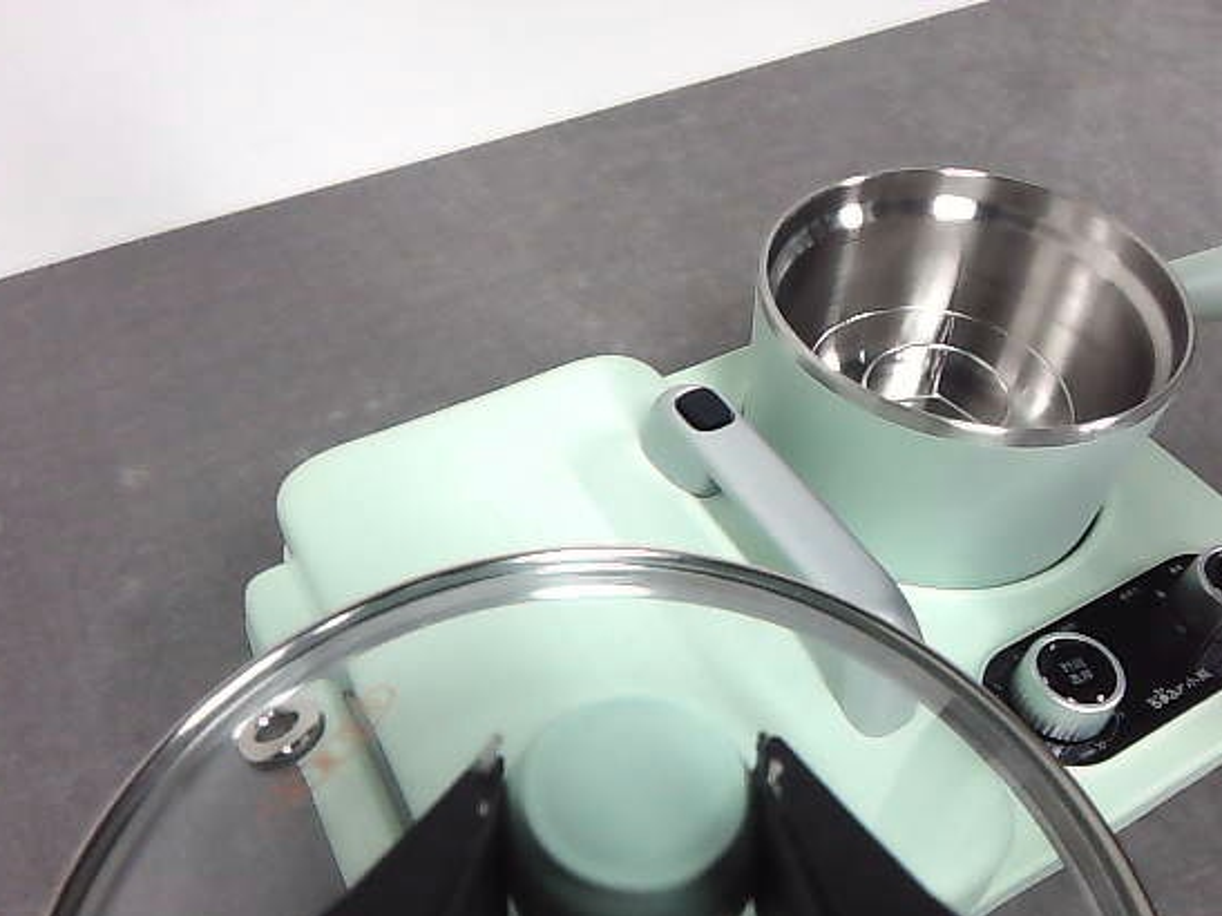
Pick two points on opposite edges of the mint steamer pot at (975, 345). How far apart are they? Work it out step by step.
Physical size ≈ 17.0 cm
Opposite edges: (950, 585), (1044, 190)
Apparent size = √((1044 - 950)² + (585 - 190)²) = 406 px
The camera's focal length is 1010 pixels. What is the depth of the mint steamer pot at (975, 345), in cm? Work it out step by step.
Distance from the camera = focal length · physical size / apparent size = 1010 · 17.0 / 406 = 42.3 cm
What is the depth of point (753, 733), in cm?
21.4
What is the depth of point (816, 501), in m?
0.329
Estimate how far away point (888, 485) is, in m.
0.360
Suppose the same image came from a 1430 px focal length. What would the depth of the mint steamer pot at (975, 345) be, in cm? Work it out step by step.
Distance from the camera = focal length · physical size / apparent size = 1430 · 17.0 / 406 = 59.9 cm
